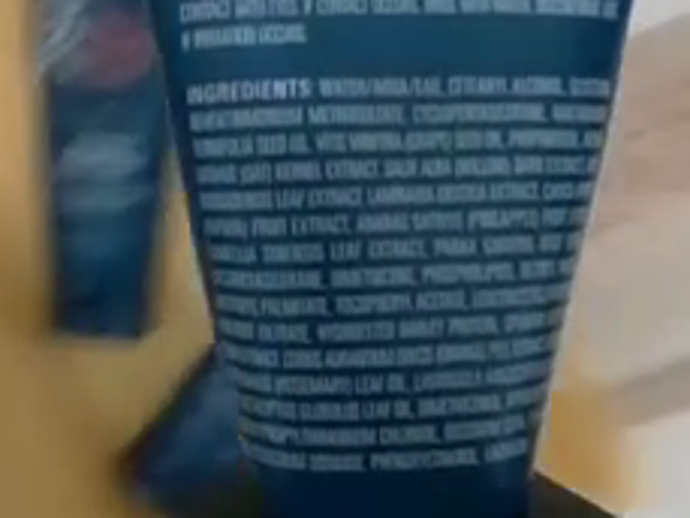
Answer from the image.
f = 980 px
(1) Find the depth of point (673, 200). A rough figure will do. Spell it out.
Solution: Twenty-eight centimetres
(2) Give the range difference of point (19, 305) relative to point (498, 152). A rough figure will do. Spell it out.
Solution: Nineteen centimetres
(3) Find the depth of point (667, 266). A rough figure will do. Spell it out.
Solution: Twenty-eight centimetres
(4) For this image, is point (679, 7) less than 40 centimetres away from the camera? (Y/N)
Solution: Y
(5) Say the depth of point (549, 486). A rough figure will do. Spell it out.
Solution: Nine centimetres
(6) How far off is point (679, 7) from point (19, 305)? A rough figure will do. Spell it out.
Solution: Twenty centimetres
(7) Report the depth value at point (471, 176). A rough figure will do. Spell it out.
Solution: Eight centimetres
